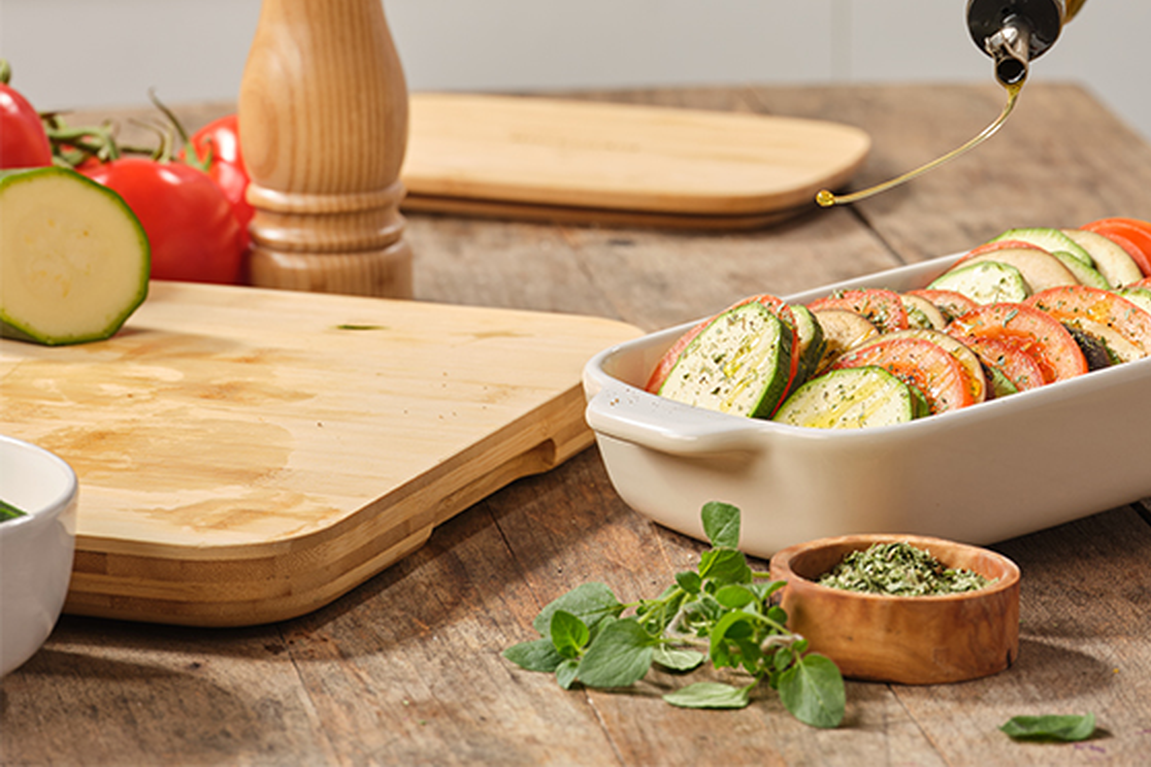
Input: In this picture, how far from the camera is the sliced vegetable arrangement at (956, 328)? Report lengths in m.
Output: I'd say 1.15 m.
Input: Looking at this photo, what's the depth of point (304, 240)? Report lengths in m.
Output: Roughly 1.35 m.
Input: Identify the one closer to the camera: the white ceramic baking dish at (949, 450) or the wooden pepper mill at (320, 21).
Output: The white ceramic baking dish.
